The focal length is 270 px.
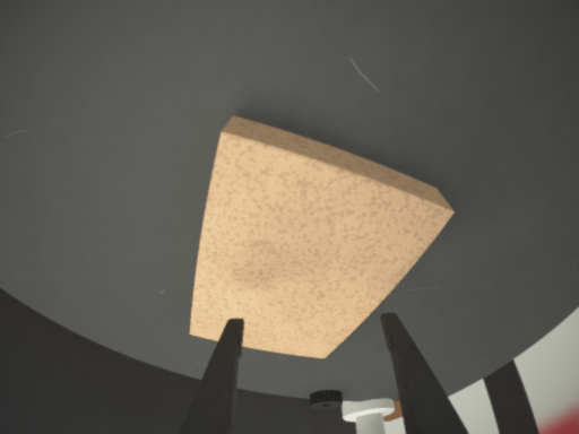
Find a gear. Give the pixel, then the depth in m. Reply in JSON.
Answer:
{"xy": [326, 398], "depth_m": 0.296}

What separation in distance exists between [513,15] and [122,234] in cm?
24.4

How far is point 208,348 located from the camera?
0.233 meters

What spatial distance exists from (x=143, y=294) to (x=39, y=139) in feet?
0.440

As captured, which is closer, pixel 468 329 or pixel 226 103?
pixel 226 103

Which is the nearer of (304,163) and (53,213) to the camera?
(304,163)

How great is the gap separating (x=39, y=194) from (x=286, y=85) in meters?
0.175

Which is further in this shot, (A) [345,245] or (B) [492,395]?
(B) [492,395]

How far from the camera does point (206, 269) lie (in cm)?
13.0

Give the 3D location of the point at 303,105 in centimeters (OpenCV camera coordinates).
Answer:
(0.6, -4.5, 10.5)

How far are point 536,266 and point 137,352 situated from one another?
422mm

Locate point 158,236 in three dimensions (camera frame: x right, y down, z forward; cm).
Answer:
(-7.7, 1.2, 14.8)

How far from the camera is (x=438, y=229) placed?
114mm

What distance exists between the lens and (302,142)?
10.5 cm

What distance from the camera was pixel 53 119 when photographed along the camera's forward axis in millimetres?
101

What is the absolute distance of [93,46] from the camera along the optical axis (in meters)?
0.083

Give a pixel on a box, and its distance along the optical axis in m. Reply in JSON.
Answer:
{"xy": [303, 239], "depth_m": 0.117}

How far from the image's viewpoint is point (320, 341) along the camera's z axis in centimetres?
17.4

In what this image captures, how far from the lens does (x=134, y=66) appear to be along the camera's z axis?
9.1 cm
